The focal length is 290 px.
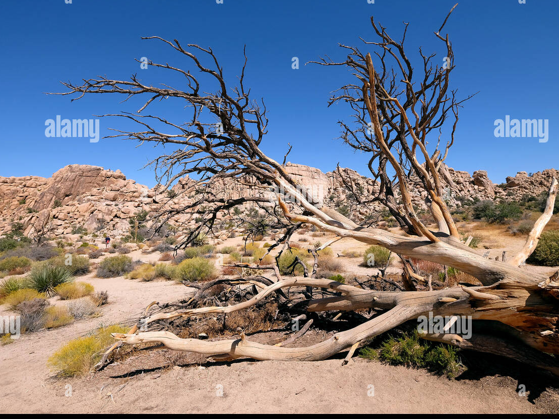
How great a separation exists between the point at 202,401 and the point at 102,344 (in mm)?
2430

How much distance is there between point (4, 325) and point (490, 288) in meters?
9.50

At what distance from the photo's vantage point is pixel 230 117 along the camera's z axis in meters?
5.21

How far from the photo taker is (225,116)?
5.05 m

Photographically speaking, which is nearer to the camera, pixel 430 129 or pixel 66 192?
pixel 430 129

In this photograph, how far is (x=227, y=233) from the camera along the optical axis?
2393cm

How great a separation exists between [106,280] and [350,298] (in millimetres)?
10998

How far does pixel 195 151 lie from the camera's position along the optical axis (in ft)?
15.7

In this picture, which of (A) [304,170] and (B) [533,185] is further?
(A) [304,170]

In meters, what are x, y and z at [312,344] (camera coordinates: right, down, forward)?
(0.55, 2.21, 4.60)

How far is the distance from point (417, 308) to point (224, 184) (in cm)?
362

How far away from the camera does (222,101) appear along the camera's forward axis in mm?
4999

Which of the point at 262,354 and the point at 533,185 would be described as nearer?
the point at 262,354

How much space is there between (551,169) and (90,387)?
65.4 meters

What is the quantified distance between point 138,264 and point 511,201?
4711cm

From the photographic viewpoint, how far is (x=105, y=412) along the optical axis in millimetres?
3209

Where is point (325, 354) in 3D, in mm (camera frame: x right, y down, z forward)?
(629, 1970, 3813)

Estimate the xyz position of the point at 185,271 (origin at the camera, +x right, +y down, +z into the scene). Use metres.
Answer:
(-3.41, 2.27, 10.66)

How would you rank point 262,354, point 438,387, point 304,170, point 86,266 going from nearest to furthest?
point 438,387
point 262,354
point 86,266
point 304,170

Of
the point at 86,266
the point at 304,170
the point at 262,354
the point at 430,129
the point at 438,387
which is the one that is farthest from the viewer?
the point at 304,170

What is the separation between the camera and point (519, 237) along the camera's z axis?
48.3 feet

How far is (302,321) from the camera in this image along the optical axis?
17.8 feet

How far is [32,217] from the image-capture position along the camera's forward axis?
44.2m
